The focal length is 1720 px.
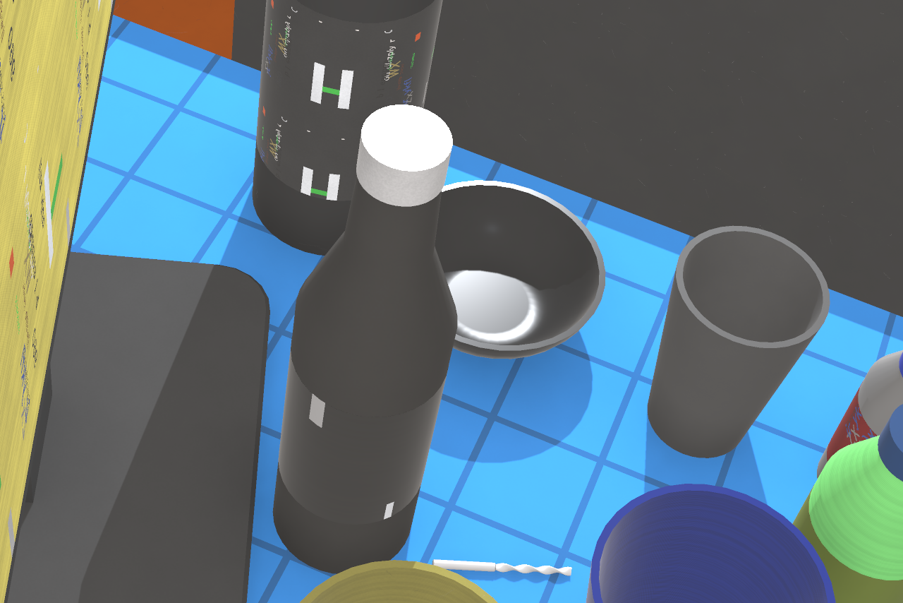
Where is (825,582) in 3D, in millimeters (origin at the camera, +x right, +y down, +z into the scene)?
(136, 102, 624)

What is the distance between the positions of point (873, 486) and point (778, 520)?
0.037 metres

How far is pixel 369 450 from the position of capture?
647 millimetres

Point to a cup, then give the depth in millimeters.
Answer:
(719, 365), 719 millimeters

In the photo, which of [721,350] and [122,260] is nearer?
[721,350]

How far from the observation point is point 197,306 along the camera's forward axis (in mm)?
784

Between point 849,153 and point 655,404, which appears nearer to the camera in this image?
point 655,404

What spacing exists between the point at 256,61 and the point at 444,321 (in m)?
0.788

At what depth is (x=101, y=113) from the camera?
864mm

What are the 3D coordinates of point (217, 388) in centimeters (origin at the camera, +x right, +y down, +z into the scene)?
(-10.3, 3.8, 75.7)

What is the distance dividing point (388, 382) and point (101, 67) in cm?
21.9

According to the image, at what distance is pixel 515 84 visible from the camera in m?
1.281

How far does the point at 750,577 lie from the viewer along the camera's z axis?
2.171 feet

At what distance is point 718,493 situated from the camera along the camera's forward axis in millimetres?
642

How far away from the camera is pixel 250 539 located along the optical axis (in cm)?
71.3

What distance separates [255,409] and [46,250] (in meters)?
0.174

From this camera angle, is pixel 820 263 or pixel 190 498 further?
pixel 820 263

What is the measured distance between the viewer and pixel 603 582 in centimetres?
64.9
